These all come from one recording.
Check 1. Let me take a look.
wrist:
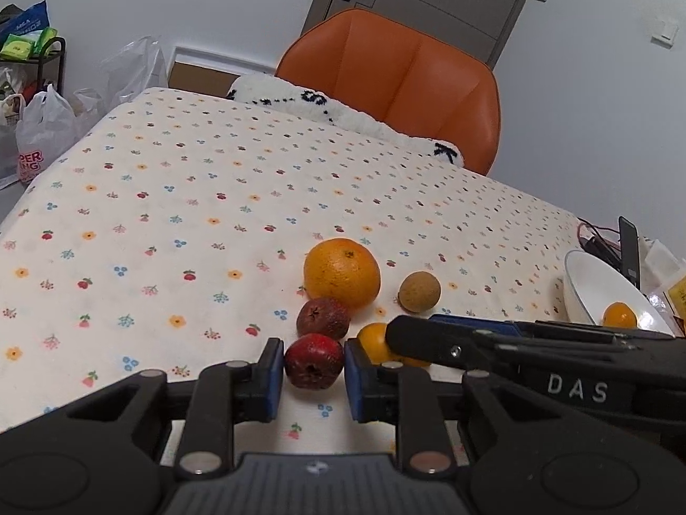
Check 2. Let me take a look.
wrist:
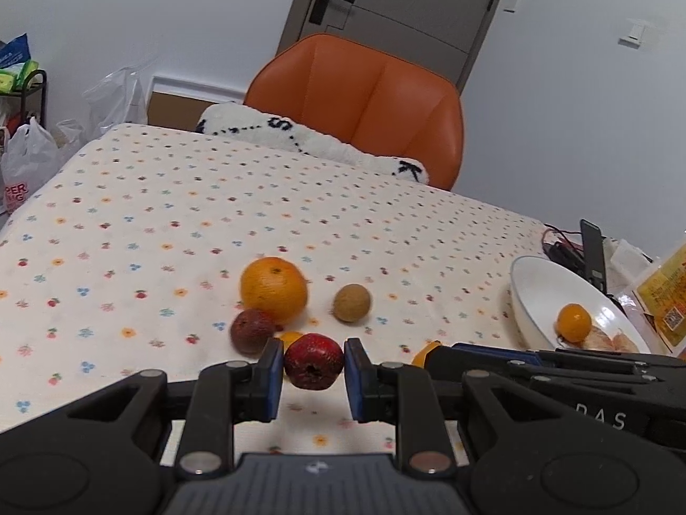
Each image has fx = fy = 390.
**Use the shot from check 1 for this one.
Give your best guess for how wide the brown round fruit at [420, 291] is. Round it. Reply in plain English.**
The estimated width of the brown round fruit at [420, 291] is 3 cm.

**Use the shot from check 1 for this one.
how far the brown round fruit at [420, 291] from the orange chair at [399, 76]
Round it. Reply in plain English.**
The Euclidean distance from the brown round fruit at [420, 291] to the orange chair at [399, 76] measures 68 cm.

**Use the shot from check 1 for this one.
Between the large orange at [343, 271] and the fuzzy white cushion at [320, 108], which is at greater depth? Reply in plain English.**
Comparing the large orange at [343, 271] with the fuzzy white cushion at [320, 108], the object at greater depth is the fuzzy white cushion.

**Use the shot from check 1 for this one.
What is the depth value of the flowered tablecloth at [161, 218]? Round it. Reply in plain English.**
The distance from the camera to the flowered tablecloth at [161, 218] is 23 cm.

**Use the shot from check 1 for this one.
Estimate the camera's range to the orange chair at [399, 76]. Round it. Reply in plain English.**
From the lens, the orange chair at [399, 76] is about 77 cm away.

